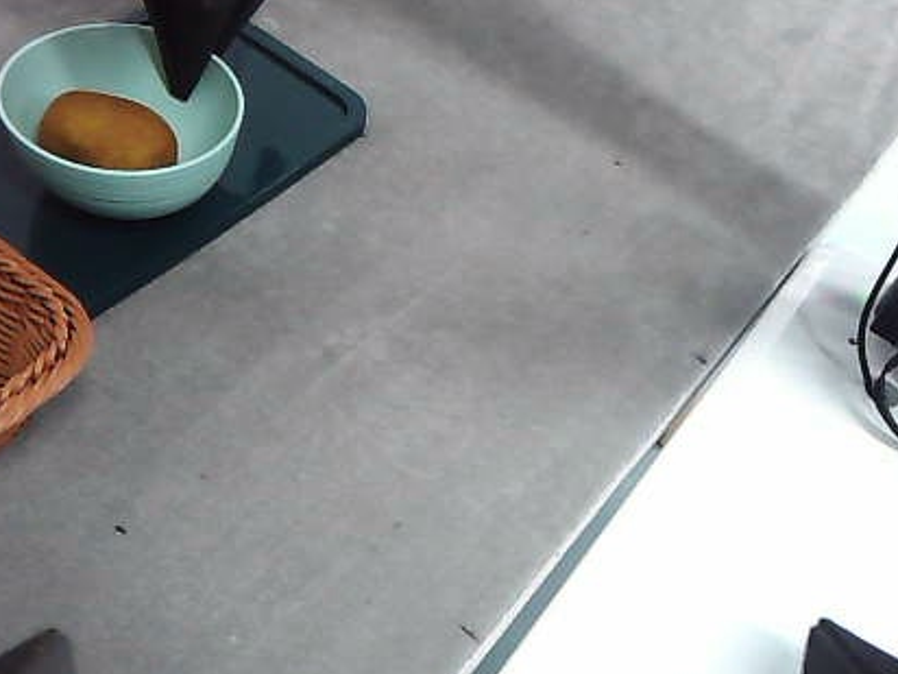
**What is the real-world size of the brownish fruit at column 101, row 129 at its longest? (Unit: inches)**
Roughly 2.7 inches.

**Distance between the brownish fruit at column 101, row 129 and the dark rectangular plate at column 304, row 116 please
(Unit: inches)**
Roughly 5.6 inches.

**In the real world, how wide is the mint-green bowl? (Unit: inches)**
Roughly 4.7 inches.

